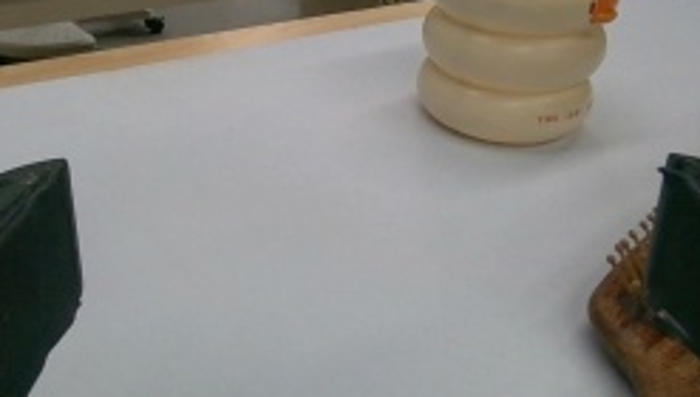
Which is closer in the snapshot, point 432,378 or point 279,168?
point 432,378

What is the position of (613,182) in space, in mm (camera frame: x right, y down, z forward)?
(136, -9, 333)

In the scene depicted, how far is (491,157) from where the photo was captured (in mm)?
348

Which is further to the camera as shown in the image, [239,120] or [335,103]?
[335,103]

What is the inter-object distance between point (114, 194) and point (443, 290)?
0.164m

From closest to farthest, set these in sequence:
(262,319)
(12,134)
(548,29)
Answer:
(262,319)
(548,29)
(12,134)

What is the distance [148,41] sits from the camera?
2.015m

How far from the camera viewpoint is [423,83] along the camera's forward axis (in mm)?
372

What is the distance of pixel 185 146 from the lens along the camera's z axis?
1.116ft

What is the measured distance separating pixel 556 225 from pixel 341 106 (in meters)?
0.154

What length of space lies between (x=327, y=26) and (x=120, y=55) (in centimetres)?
18.4

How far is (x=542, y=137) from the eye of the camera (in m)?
0.352

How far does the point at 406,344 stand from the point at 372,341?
12mm

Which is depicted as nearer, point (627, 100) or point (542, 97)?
point (542, 97)

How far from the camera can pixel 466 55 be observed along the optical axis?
33.4 centimetres

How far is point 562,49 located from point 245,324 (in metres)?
0.215

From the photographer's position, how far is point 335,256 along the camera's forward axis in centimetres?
27.1

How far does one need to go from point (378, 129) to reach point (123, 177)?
14.9 centimetres

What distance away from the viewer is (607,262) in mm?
279

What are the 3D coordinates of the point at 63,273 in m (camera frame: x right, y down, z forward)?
(-0.039, 0.010, 0.082)

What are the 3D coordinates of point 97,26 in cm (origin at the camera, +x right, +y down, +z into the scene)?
(-84.8, -57.5, 196.6)

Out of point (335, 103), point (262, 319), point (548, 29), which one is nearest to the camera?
point (262, 319)

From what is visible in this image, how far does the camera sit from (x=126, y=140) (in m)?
0.342
